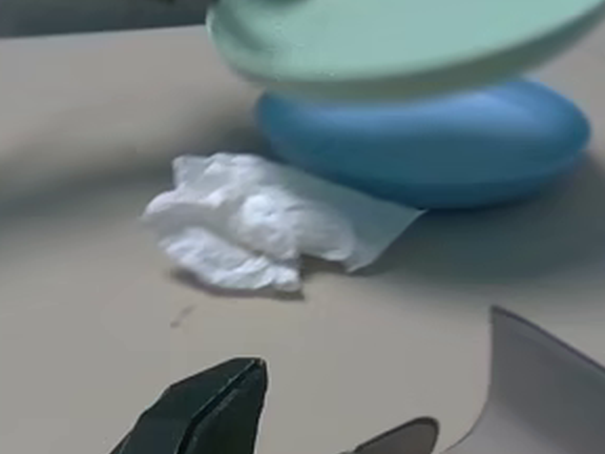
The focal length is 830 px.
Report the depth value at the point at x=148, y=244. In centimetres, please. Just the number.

38.6

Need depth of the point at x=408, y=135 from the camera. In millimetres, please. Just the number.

486

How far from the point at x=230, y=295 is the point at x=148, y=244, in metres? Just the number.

0.056

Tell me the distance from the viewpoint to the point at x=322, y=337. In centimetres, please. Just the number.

32.6

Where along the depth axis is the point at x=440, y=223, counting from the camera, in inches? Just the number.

16.1

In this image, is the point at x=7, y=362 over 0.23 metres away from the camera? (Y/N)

Y.

